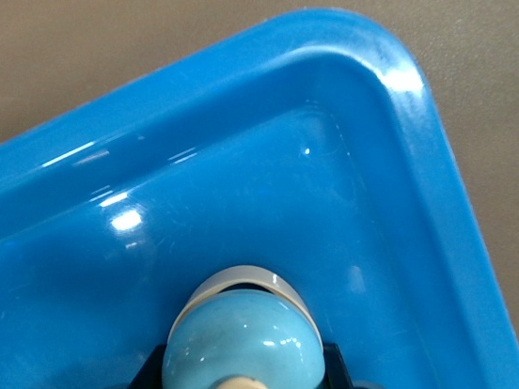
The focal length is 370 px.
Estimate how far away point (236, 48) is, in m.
0.108
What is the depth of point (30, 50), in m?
0.144
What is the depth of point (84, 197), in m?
0.143
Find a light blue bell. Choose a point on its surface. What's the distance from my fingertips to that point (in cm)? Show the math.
Where the fingertips would meet: pixel (246, 359), depth ≈ 16.4 cm
Light blue bell: pixel (243, 375), depth ≈ 11.1 cm
Forward = object depth - fingertip depth = 11.1 - 16.4 = -5.3 cm
Right of the fingertips ≈ 0.3 cm
Down from the fingertips ≈ -1.4 cm
Distance = √(forward² + right² + down²) = √((-5.3)² + 0.3² + (-1.4)²) = 5.5 cm
